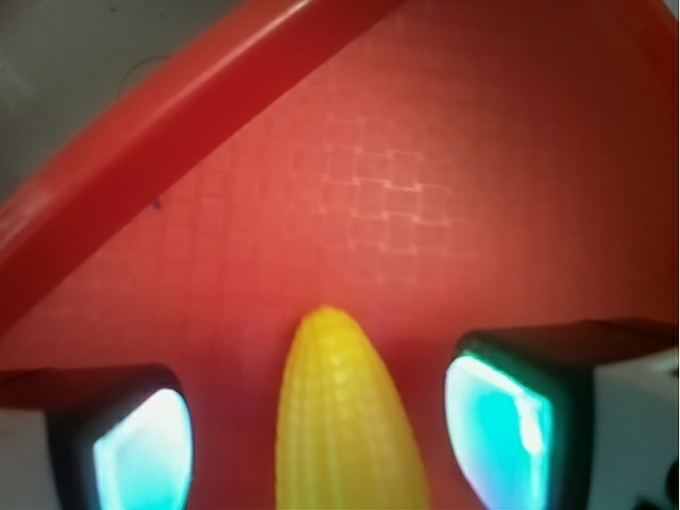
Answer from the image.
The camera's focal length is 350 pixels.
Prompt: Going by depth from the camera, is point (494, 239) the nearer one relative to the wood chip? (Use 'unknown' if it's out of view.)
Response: unknown

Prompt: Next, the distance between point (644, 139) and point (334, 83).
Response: 10.0 centimeters

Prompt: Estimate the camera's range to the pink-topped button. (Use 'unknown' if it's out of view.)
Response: unknown

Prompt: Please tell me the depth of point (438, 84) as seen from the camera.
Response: 9.8 centimeters

